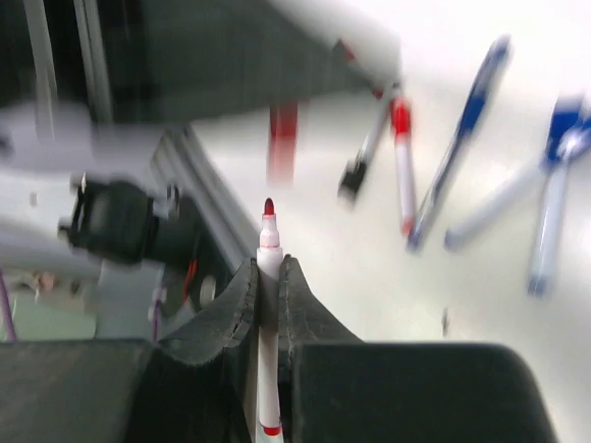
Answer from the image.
Depth estimate for the spot at pixel (277, 54), please. Measure in m. Leave out the unit.
0.105
What's the 3D distance the spot at pixel (277, 54) to the white pen barrel at (267, 274) (m)? Leave out the unit.
0.065
distance camera the white pen barrel at (267, 274)
Measure in m. Leave out the unit.
0.127
Compare the depth of the spot at pixel (413, 173) and the spot at pixel (376, 103); which is closer to the camera?
spot at pixel (413, 173)
how far is the spot at pixel (135, 114) from the spot at pixel (90, 236) in real life
Measure in m. Leave out the unit.
0.311
